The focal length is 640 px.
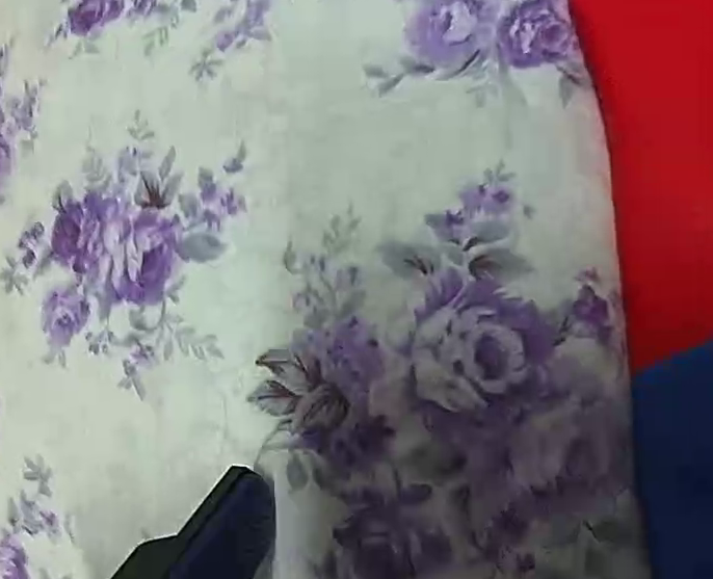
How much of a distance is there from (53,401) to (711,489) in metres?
0.135

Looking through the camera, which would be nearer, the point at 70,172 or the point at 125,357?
the point at 125,357

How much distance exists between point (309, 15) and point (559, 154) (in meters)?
0.069

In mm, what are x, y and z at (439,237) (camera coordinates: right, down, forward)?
(15, -10, 119)

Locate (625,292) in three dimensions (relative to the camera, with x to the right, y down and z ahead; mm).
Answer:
(49, 0, 110)

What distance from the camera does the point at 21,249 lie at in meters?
0.148

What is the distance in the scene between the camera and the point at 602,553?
0.318 feet

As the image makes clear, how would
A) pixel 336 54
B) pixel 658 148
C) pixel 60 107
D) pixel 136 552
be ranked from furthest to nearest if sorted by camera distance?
1. pixel 60 107
2. pixel 336 54
3. pixel 658 148
4. pixel 136 552

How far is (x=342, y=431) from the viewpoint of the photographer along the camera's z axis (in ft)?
0.372

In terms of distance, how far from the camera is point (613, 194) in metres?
0.116

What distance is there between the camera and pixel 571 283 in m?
0.112

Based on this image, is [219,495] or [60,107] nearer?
[219,495]

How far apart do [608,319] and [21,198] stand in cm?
14.6

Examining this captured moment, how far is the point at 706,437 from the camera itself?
93 mm

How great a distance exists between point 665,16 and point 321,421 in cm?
10.9

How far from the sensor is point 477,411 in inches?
4.28

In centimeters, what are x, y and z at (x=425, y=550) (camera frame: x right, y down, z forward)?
(1.0, 4.5, 10.4)

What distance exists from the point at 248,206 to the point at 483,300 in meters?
0.052

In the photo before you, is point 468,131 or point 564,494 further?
point 468,131

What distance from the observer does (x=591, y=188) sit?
11.8 centimetres

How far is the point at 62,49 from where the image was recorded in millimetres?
165

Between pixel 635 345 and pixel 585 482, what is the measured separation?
0.026 m

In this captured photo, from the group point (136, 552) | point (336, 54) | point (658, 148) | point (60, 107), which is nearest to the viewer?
point (136, 552)
